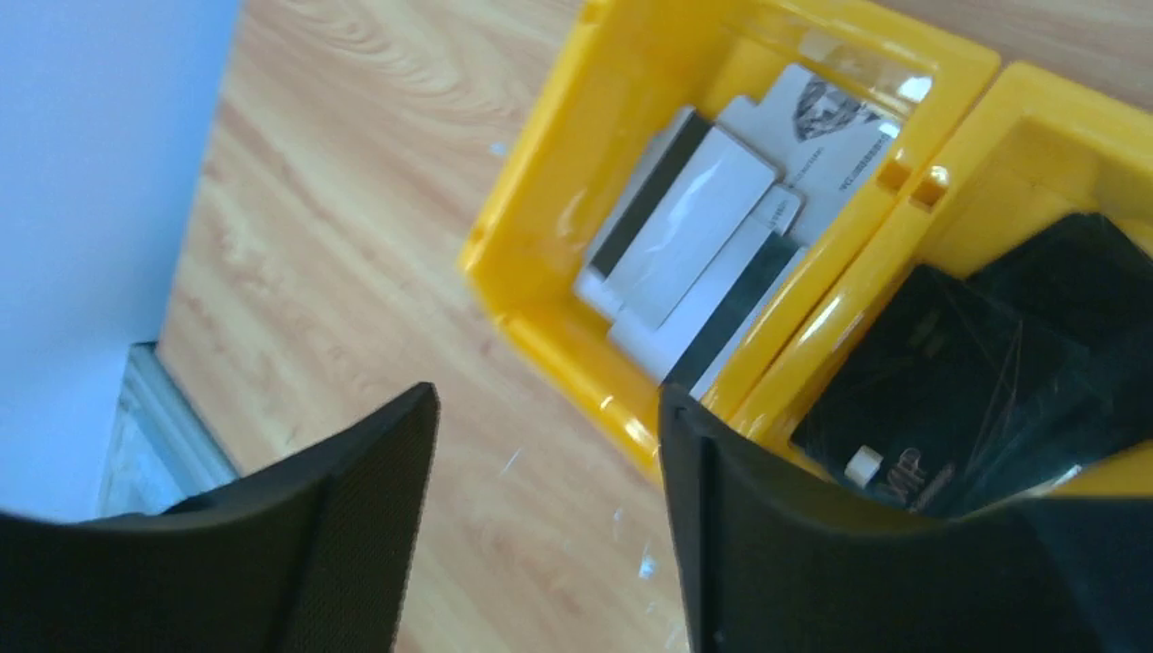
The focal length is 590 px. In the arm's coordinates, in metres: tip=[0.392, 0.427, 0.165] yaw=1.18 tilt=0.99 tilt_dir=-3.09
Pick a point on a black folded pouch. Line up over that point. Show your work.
Black folded pouch: pixel (979, 367)
Where the gripper would land: (713, 365)
Error right in the image ≈ 0.095 m
Error up in the image ≈ 0.002 m
Image right, in the arm's axes = (cos(yaw), sin(yaw)) = (cos(1.18), sin(1.18)) = (0.381, 0.925)
Image up, in the arm's axes = (-sin(yaw), cos(yaw)) = (-0.925, 0.381)
Move = error right × image right + error up × image up = 0.095 × (0.381, 0.925) + 0.002 × (-0.925, 0.381) = (0.034, 0.089) m
Goal = tip + move = (0.392, 0.427) + (0.034, 0.089) = (0.426, 0.516) m
Distance to move = √(0.034² + 0.089²) = 0.095 m
Lined up before moving (within 0.02 m)? 0.095 ≥ 0.02, so no
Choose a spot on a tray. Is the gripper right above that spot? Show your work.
Tray: pixel (564, 361)
Where the gripper would land: (713, 365)
Error right in the image ≈ -0.055 m
Error up in the image ≈ 0.001 m
Image right, in the arm's axes = (cos(yaw), sin(yaw)) = (cos(1.18), sin(1.18)) = (0.381, 0.925)
Image up, in the arm's axes = (-sin(yaw), cos(yaw)) = (-0.925, 0.381)
Move = error right × image right + error up × image up = -0.055 × (0.381, 0.925) + 0.001 × (-0.925, 0.381) = (-0.022, -0.050) m
Goal = tip + move = (0.392, 0.427) + (-0.022, -0.050) = (0.370, 0.377) m
Distance to move = √((-0.022)² + (-0.050)²) = 0.055 m
Lined up (within 0.02 m)? 0.055 ≥ 0.02, so no
